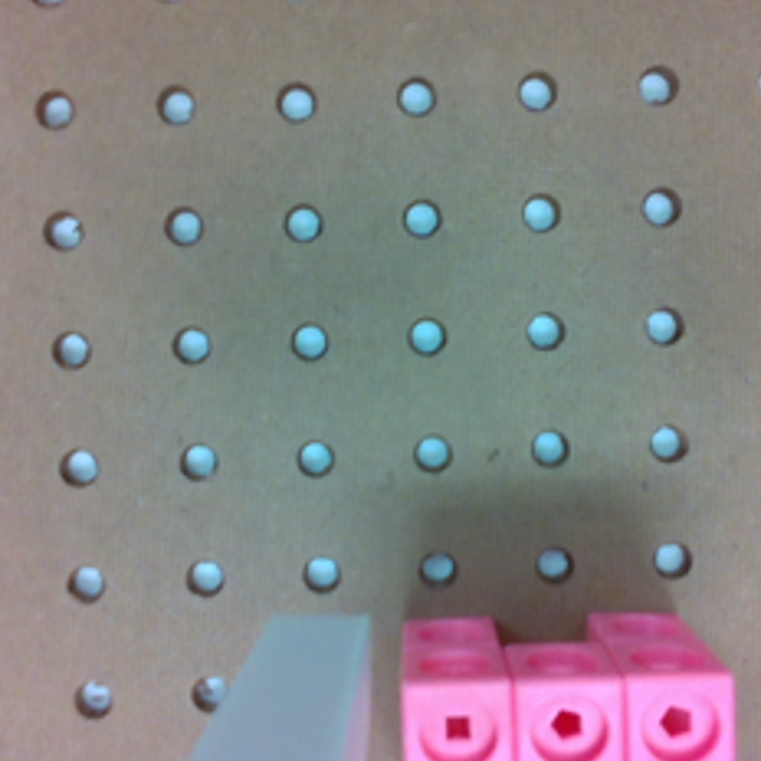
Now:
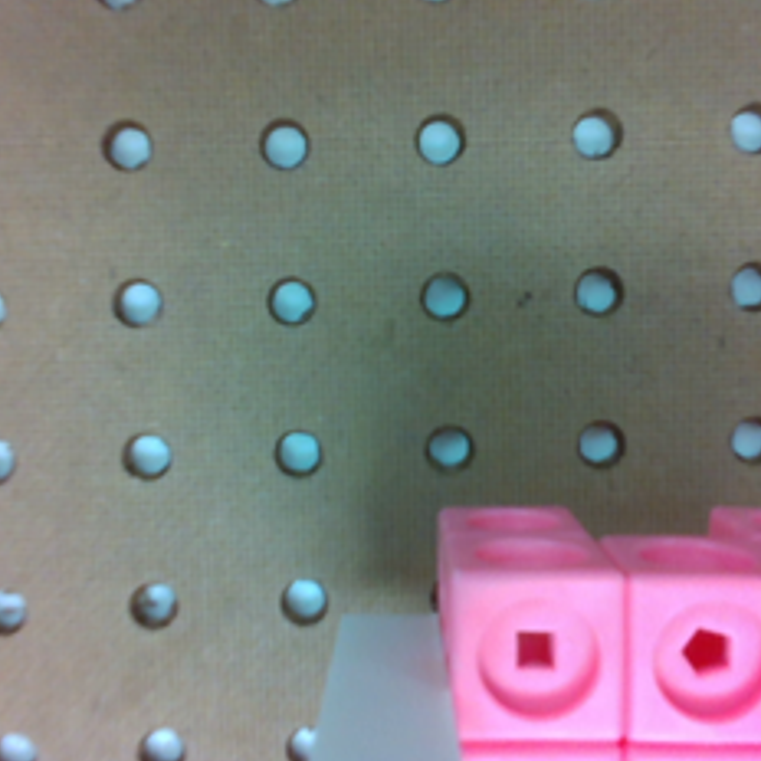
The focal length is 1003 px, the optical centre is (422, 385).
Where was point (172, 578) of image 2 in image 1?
[224, 672]
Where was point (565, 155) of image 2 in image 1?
[523, 347]
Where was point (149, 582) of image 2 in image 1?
[206, 675]
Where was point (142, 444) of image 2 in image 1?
[201, 569]
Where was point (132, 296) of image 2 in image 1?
[194, 455]
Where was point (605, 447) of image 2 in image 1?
[558, 566]
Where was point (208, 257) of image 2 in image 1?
[252, 427]
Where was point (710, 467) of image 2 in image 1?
[638, 582]
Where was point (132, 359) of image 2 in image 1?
[194, 505]
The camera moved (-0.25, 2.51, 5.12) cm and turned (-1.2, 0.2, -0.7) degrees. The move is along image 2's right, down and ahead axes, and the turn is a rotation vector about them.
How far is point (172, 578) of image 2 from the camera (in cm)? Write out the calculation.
Match in image 1: (224, 672)
Lens distortion: small
Without the rotation = (224, 672) rotated by (1.2, -0.2, 0.7) degrees = (218, 647)
Parallax in y = 647 − 578 = 69 px
Pixels from centre = 647 − 385 = 262 px
Depth = (focal length × move down − pixels from centre × move ahead) / parallax = (1003 × 2.51 − 262 × 5.12) / 69 = (2517.53 − 1341.44) / 69 = 1176.09 / 69 = 17.0 cm
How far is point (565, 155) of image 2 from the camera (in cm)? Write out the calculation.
Match in image 1: (523, 347)
Lens distortion: small
Without the rotation = (523, 347) rotated by (1.2, -0.2, 0.7) degrees = (520, 327)
Parallax in y = 327 − 155 = 172 px
Pixels from centre = 327 − 385 = -58 px
Depth = (focal length × move down − pixels from centre × move ahead) / parallax = (1003 × 2.51 − (-58) × 5.12) / 172 = (2517.53 − (-296.96)) / 172 = 2814.49 / 172 = 16.4 cm
